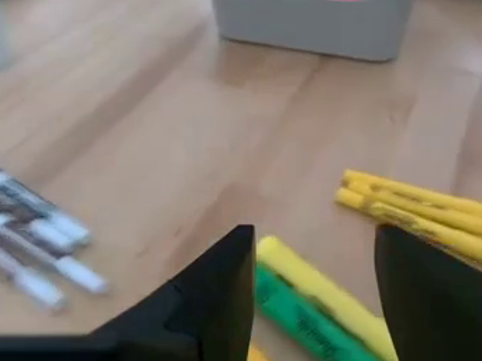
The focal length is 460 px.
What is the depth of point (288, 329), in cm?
22.5
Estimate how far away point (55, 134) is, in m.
0.35
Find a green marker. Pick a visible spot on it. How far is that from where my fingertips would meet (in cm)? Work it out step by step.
Where the fingertips would meet: pixel (319, 249), depth ≈ 11.0 cm
Green marker: pixel (316, 332), depth ≈ 21.8 cm
Forward = object depth − fingertip depth = 21.8 − 11.0 = 10.8 cm
Right of the fingertips ≈ 0.9 cm
Down from the fingertips ≈ 5.9 cm
Distance = √(forward² + right² + down²) = √(10.8² + 0.9² + 5.9²) = 12.3 cm
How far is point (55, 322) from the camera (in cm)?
23.8
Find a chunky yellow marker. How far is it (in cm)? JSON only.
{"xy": [344, 308], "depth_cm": 22.8}
